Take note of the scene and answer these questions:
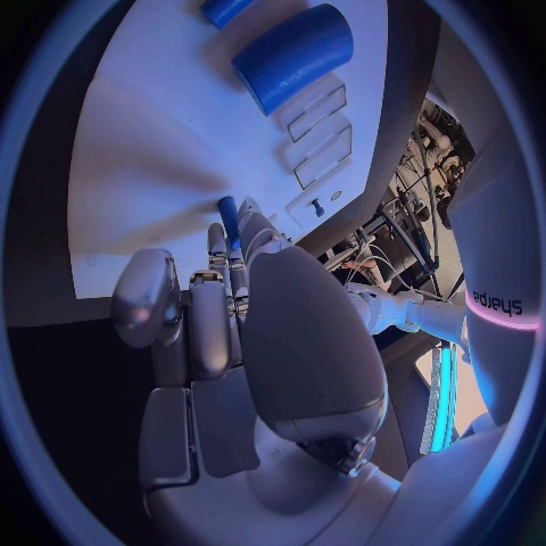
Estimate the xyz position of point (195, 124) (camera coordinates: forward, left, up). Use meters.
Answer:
(0.074, 0.047, 0.075)

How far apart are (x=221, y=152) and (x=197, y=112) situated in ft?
0.11

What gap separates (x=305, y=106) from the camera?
0.307ft

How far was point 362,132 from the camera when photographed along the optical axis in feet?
0.45

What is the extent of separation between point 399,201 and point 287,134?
958 millimetres

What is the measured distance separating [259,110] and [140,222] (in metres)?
0.12

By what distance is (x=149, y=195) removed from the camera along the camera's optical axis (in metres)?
0.09

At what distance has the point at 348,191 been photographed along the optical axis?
0.26 m

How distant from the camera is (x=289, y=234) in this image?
299 mm

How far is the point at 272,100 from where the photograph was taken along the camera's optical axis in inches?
2.28

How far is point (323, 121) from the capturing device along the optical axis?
0.325 ft

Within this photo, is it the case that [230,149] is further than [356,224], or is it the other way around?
[356,224]

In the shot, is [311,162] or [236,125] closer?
[236,125]

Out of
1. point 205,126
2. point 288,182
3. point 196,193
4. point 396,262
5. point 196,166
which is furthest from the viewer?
point 396,262

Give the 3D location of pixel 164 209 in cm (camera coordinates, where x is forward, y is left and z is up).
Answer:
(11.2, 9.2, 4.4)

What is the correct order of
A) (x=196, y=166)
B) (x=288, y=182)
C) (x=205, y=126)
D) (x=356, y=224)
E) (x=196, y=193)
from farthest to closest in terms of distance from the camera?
(x=356, y=224)
(x=288, y=182)
(x=196, y=193)
(x=196, y=166)
(x=205, y=126)

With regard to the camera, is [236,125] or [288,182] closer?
[236,125]

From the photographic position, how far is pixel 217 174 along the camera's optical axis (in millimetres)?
116

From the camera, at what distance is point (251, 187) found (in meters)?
0.15

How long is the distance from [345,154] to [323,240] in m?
0.39

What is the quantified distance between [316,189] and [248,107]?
142 mm

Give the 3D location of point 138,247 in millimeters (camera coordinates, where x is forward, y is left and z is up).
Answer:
(120, 131, 20)

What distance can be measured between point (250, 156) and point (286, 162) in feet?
0.14
